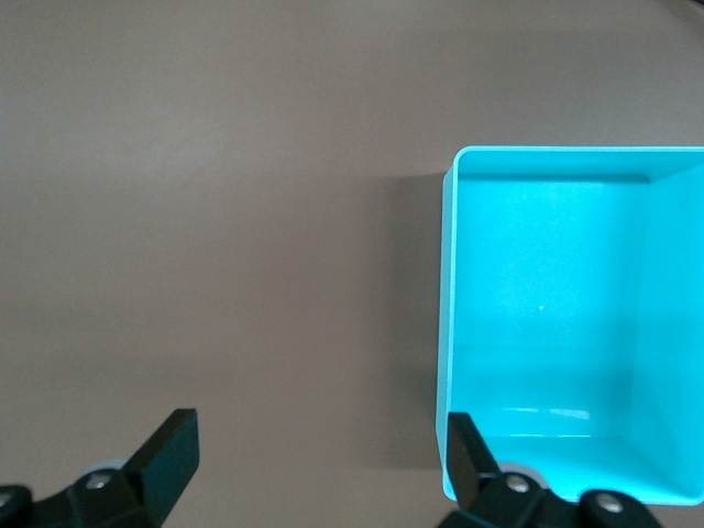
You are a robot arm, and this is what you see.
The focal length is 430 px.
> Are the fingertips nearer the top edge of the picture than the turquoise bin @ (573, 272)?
no
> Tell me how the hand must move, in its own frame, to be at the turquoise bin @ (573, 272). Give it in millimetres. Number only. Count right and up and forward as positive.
[253, 18, 302]
